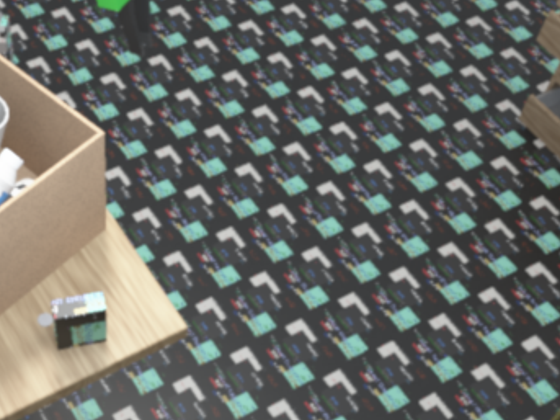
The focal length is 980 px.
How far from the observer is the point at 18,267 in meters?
1.338

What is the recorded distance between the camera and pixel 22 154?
152.0cm

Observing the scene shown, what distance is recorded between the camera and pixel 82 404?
90.28 inches

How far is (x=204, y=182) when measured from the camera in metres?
2.754

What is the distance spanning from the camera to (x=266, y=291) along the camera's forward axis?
255.9 centimetres

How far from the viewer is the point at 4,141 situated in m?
1.536

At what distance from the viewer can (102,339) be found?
136.2 cm

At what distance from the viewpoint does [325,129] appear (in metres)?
2.931
